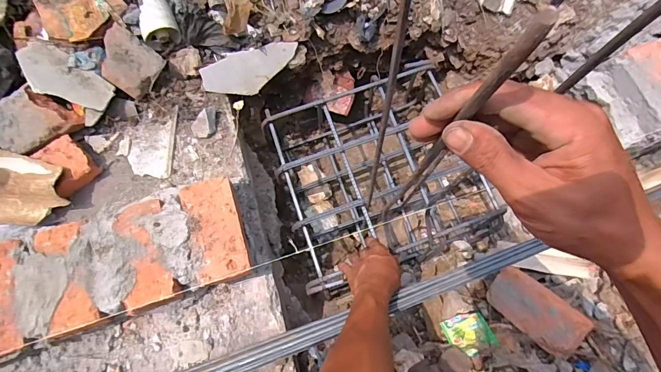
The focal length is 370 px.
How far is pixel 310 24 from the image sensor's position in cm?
73.2

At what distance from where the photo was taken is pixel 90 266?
1.741 ft

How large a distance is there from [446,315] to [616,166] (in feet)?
1.898

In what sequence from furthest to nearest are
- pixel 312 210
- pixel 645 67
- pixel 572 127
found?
1. pixel 312 210
2. pixel 645 67
3. pixel 572 127

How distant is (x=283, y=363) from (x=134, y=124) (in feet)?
1.609

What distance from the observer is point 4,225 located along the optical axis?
0.606 meters

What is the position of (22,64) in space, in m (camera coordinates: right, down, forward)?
(-0.526, -0.207, 0.634)

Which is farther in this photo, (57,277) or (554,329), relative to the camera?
(554,329)

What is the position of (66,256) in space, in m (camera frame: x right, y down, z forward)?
(-0.379, 0.101, 0.533)

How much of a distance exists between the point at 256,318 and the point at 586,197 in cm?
51.6

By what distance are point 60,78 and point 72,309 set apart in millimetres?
387

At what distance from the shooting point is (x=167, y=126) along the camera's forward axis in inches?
26.65

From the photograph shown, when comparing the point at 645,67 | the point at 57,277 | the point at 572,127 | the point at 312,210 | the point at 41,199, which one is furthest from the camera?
the point at 312,210

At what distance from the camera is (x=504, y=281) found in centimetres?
70.3

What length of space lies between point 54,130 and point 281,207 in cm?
44.8

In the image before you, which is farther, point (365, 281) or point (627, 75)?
point (627, 75)

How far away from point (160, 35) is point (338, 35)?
13.44 inches

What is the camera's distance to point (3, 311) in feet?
1.665

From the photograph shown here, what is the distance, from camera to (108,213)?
2.066 ft

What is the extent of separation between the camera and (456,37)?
77.9cm

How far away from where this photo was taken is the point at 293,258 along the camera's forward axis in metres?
0.845

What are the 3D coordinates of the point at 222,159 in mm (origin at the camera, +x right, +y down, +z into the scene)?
(-195, -48, 670)

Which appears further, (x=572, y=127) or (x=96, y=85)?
(x=96, y=85)
